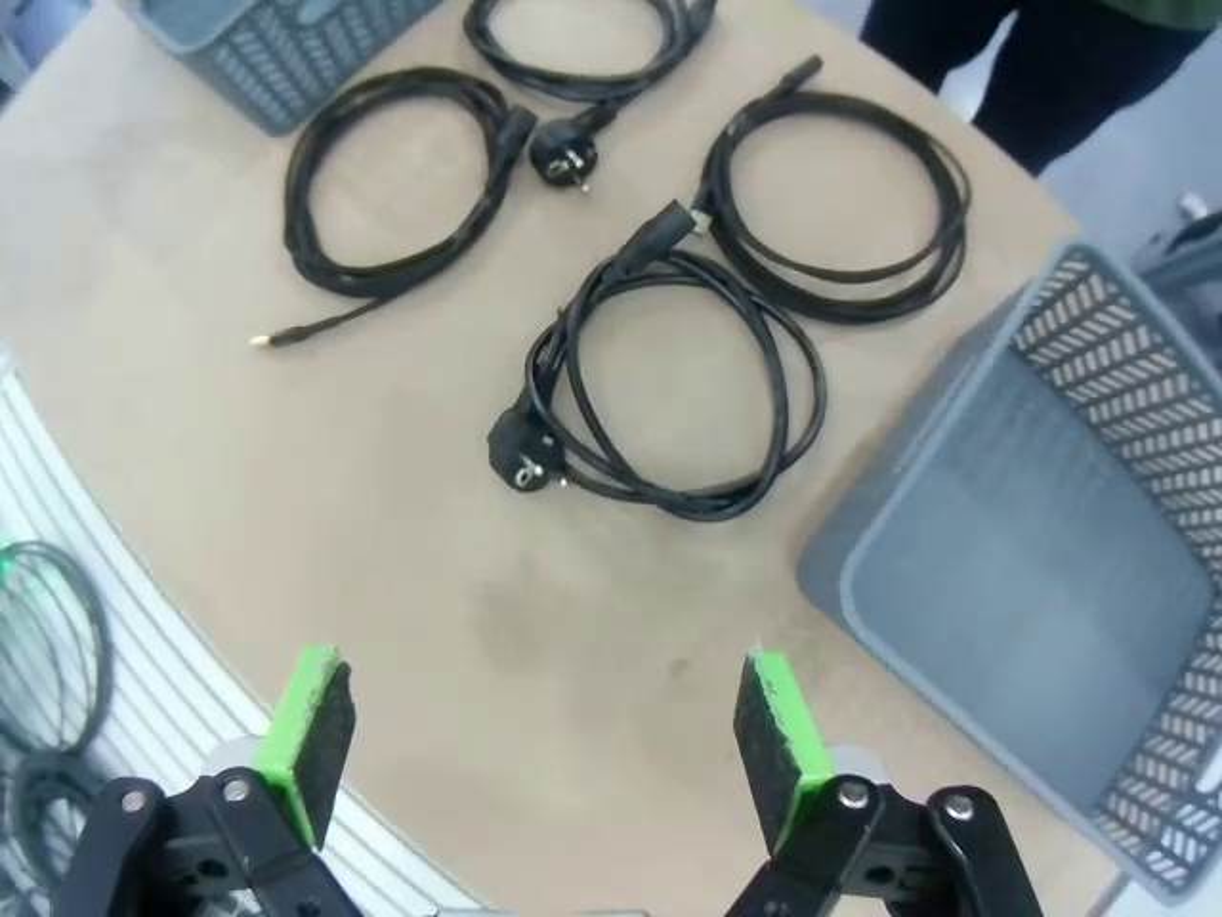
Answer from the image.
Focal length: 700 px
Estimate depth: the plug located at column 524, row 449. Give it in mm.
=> approximately 352 mm
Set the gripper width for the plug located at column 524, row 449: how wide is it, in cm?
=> approximately 3.3 cm
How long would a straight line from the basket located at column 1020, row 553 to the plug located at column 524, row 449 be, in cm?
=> approximately 29.8 cm
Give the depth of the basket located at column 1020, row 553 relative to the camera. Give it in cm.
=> approximately 36.8 cm
